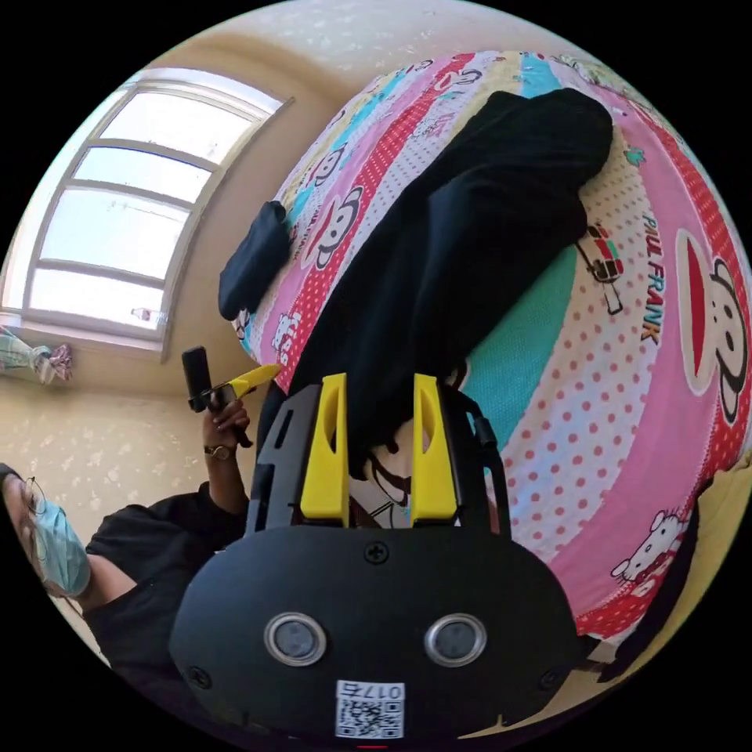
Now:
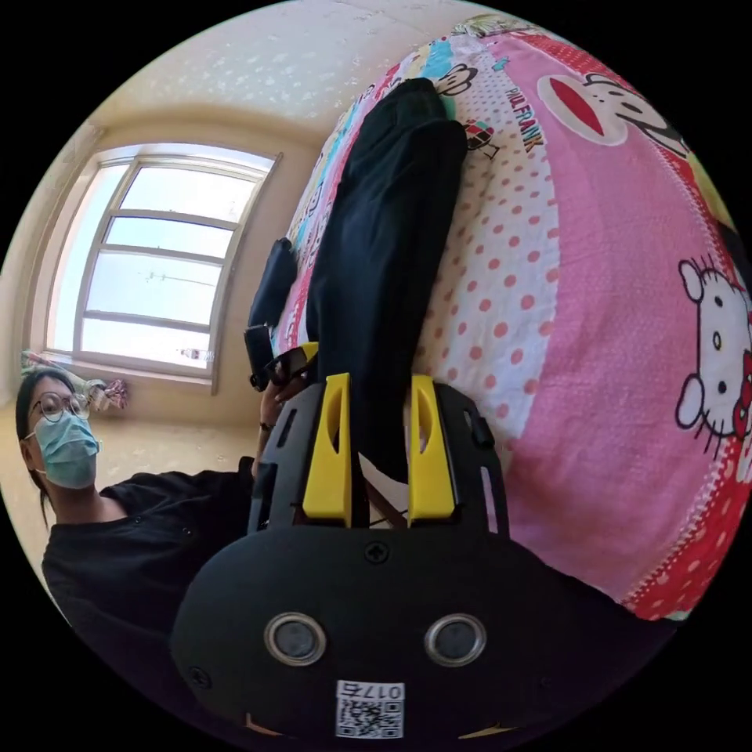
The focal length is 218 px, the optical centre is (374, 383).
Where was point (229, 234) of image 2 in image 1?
[206, 176]
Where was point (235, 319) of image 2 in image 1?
[196, 277]
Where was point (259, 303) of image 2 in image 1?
[238, 281]
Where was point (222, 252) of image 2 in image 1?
[193, 195]
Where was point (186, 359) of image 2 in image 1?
[136, 320]
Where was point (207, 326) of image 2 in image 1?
[162, 281]
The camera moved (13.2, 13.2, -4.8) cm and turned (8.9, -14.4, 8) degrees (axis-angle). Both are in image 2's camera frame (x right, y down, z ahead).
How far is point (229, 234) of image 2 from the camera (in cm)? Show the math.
In image 1: (206, 176)
Lens distortion: too large to triangulate
Depth ≈ 124.1 cm
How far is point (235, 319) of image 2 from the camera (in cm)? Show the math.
In image 1: (196, 277)
Lens distortion: too large to triangulate
Depth ≈ 134.0 cm
